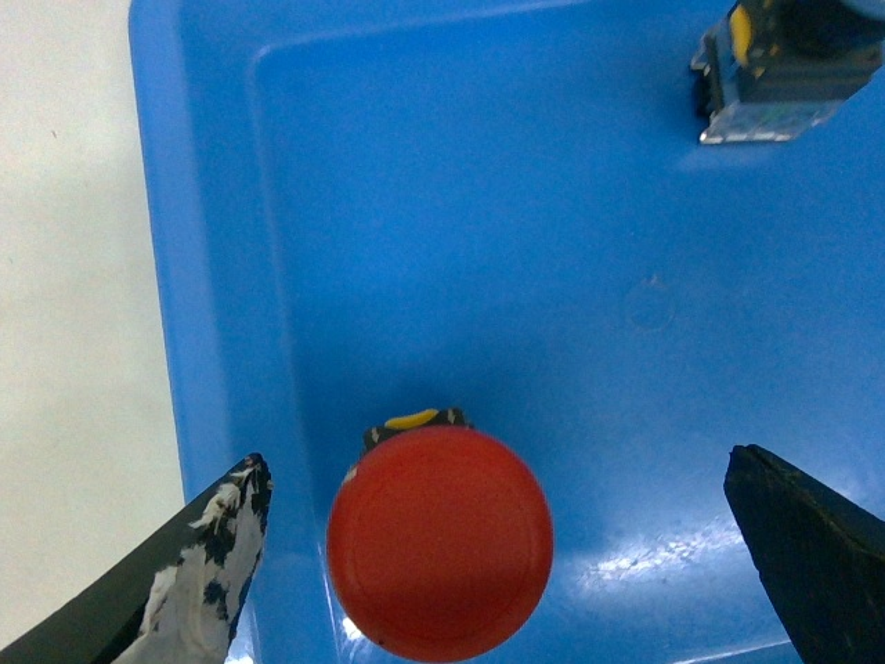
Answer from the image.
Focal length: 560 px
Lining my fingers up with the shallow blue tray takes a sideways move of 0.3 inches left.
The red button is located 0.7 inches from the end effector's fingertips.
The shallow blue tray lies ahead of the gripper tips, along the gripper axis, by 4.1 inches.
